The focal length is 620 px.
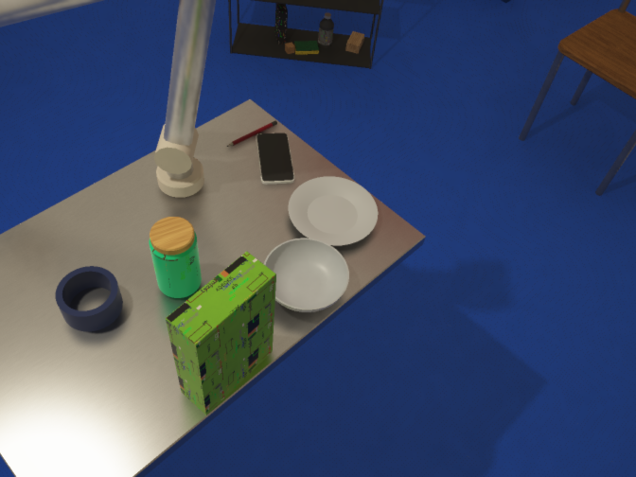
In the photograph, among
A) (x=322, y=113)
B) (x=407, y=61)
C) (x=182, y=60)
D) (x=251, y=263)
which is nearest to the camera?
(x=251, y=263)

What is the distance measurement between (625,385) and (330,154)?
130.3 cm

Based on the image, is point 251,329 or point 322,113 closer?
point 251,329

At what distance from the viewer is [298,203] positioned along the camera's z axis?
3.967 ft

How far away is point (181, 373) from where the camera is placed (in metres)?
0.901

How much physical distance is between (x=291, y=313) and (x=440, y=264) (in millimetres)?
1189

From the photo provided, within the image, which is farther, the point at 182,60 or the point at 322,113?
the point at 322,113

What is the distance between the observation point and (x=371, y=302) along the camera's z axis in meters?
2.045

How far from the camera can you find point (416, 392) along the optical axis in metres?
1.865

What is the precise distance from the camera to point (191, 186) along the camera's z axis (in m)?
1.192

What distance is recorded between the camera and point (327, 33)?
9.171 ft

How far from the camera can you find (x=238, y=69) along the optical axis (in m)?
2.717

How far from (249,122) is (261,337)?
0.577 metres

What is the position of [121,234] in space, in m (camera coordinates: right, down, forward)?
(-0.360, -0.008, 1.144)

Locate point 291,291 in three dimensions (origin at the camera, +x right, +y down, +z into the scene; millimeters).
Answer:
(-46, 92, 1095)

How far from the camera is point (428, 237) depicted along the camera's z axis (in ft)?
7.328

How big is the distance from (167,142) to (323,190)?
0.314 meters
